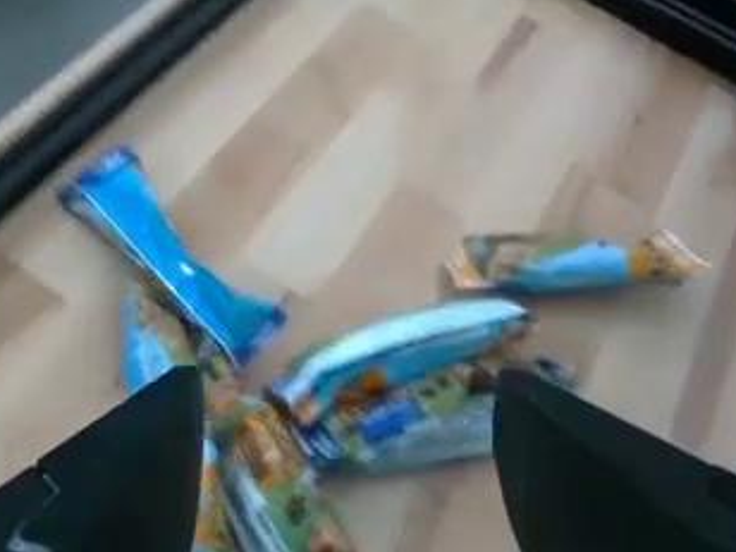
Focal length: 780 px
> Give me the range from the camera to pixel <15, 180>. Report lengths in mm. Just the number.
341
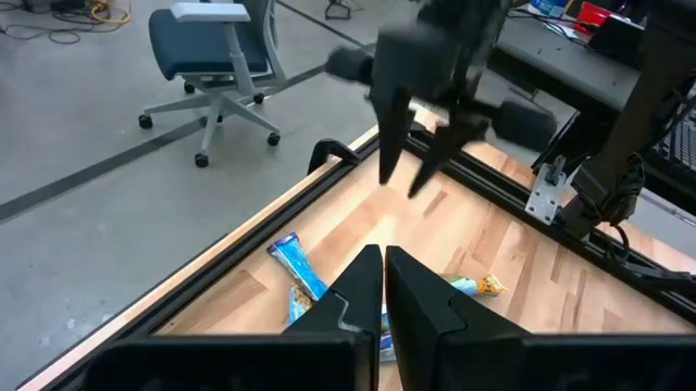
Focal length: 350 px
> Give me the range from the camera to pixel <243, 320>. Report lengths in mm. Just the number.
394
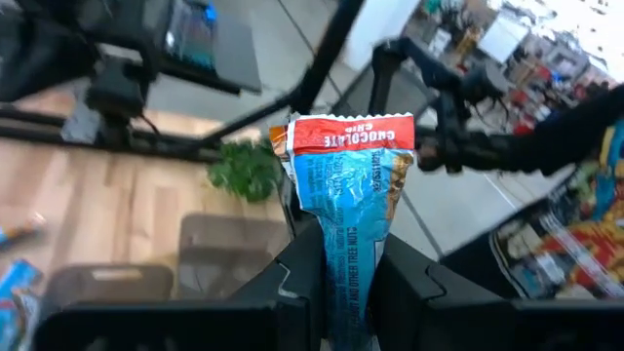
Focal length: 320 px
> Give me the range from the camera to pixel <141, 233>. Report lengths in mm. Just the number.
551
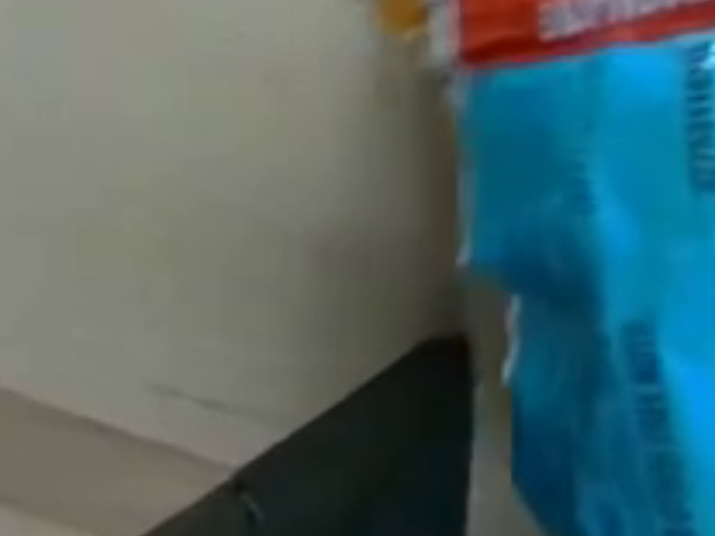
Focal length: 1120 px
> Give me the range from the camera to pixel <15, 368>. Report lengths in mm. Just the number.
106
